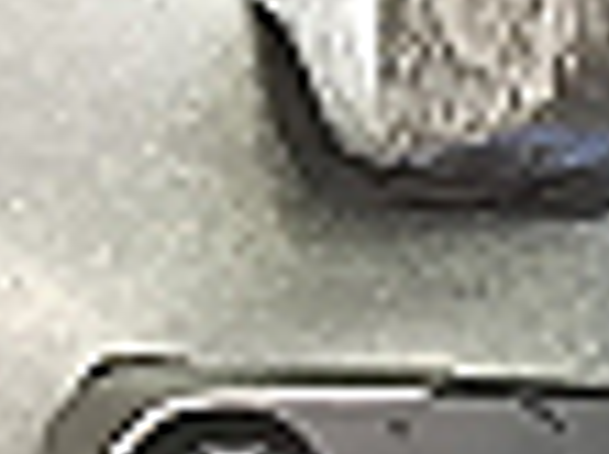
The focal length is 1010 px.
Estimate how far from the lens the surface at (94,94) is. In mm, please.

774 mm

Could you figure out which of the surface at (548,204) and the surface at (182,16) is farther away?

The surface at (182,16)

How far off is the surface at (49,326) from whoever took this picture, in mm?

739 mm

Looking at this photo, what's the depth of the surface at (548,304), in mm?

823 mm

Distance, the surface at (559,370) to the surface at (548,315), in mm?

48 mm

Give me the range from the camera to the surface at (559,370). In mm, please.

814 mm

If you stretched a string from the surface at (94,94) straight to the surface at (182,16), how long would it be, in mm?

88 mm

